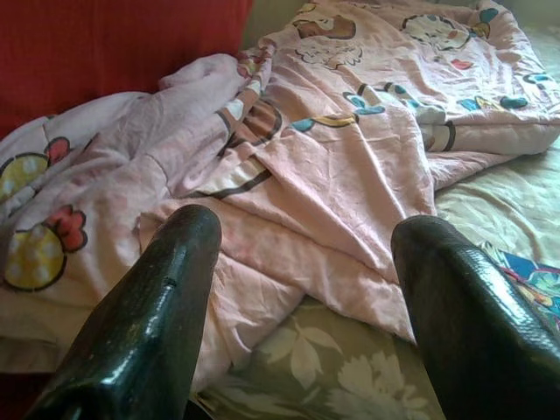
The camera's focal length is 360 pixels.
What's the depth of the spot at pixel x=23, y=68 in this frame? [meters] 0.368 meters
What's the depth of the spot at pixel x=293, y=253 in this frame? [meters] 0.355 meters
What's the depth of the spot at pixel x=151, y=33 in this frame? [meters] 0.496 meters
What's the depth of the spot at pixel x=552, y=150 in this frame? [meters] 0.622 meters
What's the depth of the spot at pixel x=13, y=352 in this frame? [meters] 0.362 meters
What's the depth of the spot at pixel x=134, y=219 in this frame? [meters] 0.357 meters
